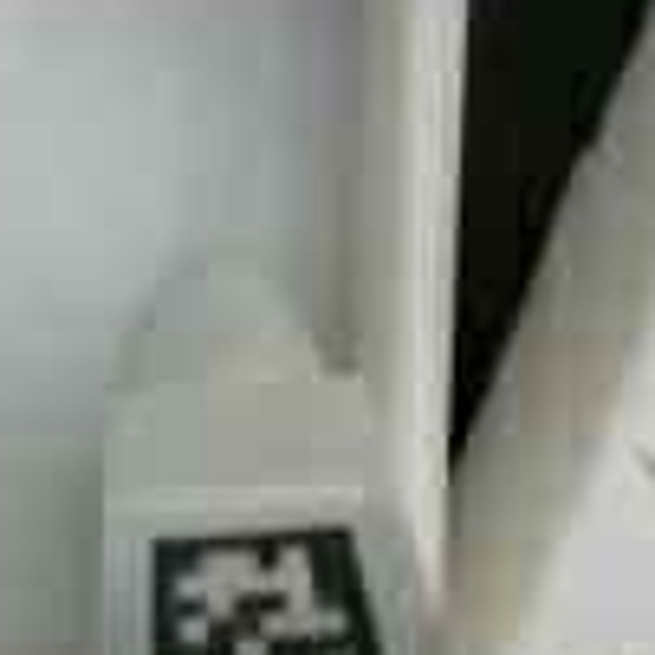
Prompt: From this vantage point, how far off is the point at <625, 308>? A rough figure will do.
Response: roughly 14 cm

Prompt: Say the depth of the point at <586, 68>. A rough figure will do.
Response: roughly 16 cm

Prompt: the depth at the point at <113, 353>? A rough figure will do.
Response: roughly 15 cm

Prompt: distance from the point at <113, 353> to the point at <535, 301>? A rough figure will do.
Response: roughly 6 cm

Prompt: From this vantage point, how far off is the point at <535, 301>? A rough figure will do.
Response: roughly 16 cm

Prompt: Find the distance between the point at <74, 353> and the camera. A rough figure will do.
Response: roughly 15 cm

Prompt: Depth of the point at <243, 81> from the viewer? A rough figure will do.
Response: roughly 15 cm

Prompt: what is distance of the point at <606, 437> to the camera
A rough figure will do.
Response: roughly 14 cm

